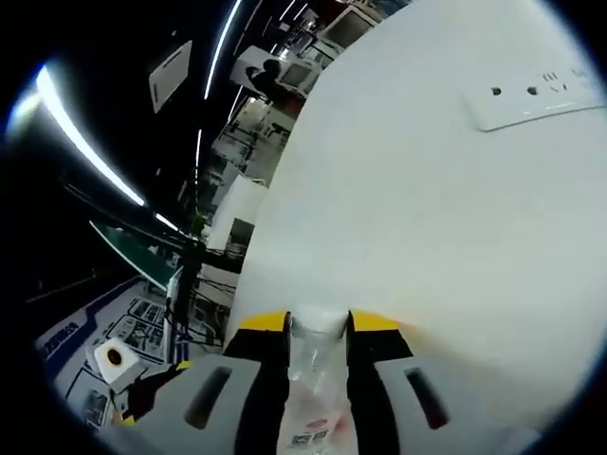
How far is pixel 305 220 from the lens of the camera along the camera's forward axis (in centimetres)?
26.2

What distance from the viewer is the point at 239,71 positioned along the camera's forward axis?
3747 mm

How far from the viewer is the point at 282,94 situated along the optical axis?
8.850 ft

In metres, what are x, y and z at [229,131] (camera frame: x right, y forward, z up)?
(-2.131, 4.379, 2.235)

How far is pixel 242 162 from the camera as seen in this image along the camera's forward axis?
184.89 inches

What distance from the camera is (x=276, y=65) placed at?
1.884m

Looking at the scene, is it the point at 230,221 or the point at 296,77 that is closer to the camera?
the point at 230,221

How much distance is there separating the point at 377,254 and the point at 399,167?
76mm

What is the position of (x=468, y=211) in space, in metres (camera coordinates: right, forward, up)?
(0.091, 0.093, 0.005)

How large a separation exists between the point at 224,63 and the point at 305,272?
5.613 metres

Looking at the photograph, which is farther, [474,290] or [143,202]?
[143,202]

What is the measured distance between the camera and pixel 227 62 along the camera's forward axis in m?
3.479

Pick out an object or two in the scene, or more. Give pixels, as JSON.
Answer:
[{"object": "white power strip", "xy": [536, 93]}, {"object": "bottle", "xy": [313, 403]}]

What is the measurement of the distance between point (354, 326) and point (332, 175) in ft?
0.634

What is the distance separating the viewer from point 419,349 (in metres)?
0.085

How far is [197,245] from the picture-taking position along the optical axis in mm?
479

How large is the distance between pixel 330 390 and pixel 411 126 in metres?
0.238

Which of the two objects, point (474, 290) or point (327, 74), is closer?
point (474, 290)
